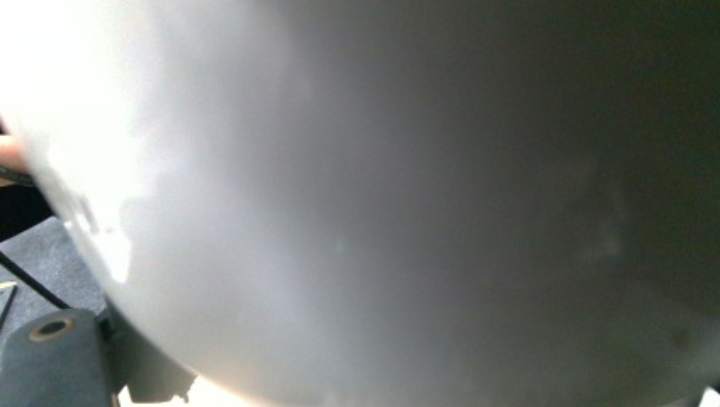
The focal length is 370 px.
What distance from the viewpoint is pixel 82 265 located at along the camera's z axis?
4.698ft

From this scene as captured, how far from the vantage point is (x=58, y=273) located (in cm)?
140.3

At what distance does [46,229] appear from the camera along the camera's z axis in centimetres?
166.1

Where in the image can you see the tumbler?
(382, 195)

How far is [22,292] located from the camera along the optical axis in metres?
1.332

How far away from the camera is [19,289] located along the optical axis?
1.343 metres
